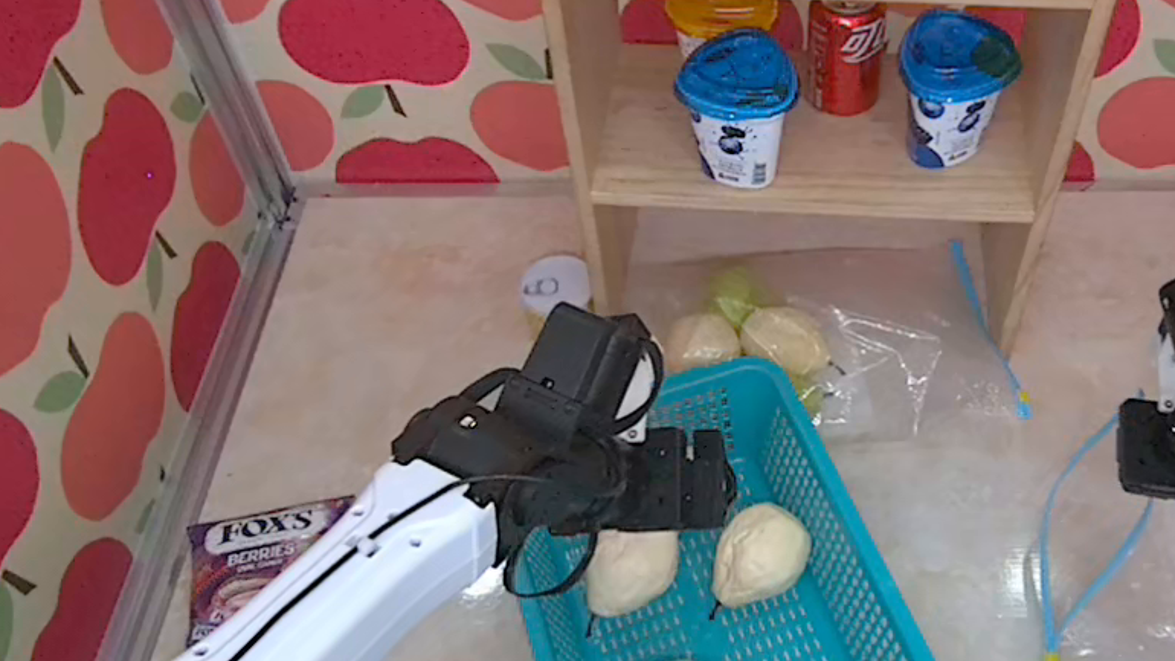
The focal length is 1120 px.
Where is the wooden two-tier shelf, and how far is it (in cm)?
(850, 171), 95.5 cm
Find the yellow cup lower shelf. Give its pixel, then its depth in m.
(693, 20), 0.932 m
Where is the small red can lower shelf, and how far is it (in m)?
(843, 43), 0.921 m
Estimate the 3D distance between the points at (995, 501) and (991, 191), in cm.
27.8
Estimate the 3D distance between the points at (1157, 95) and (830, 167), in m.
0.44
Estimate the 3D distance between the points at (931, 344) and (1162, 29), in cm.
41.7
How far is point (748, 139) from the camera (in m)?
0.89
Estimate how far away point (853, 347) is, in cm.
99.9
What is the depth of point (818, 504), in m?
0.90
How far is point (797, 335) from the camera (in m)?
1.00
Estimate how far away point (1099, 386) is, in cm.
107.0
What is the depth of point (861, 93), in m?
0.98
